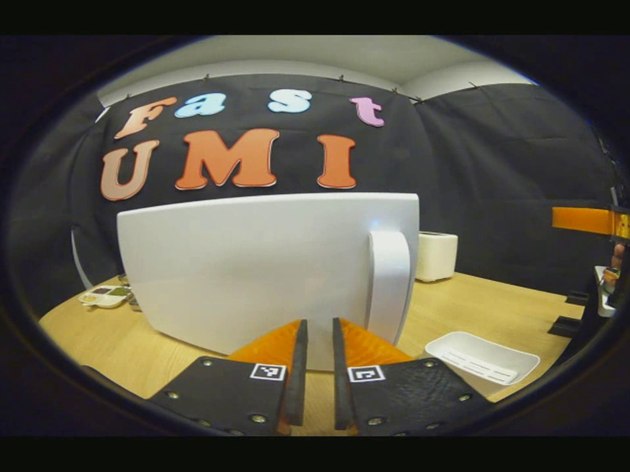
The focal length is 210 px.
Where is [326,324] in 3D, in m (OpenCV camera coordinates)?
(0.009, 0.081, 0.155)

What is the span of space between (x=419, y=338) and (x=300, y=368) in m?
0.232

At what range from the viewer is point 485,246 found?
2.025 feet

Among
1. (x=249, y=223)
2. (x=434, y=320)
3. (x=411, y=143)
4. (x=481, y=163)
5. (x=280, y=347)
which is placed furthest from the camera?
(x=411, y=143)

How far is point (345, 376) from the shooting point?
0.222 ft

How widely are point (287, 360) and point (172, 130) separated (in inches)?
39.35

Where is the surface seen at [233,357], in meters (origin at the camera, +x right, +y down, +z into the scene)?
(-0.040, 0.068, 0.081)

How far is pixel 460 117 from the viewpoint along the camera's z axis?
0.677m

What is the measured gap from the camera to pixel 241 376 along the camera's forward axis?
61 millimetres

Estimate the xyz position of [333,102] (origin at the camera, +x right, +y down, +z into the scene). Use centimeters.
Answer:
(8.7, -72.3, 80.5)

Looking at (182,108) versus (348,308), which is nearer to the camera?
(348,308)

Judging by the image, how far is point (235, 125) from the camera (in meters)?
0.718

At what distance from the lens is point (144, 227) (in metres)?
0.155

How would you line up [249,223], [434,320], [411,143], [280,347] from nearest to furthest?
[280,347]
[249,223]
[434,320]
[411,143]

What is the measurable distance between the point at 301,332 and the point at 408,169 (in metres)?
1.037

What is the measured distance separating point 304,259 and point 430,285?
0.433 meters

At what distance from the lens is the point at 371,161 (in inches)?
34.44

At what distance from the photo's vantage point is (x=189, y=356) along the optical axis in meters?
0.173

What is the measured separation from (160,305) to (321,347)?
183mm

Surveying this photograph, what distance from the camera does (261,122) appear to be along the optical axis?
0.750 metres

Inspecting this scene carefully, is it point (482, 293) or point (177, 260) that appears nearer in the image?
point (177, 260)

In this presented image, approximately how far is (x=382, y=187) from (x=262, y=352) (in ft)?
3.065

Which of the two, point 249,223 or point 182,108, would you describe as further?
point 182,108
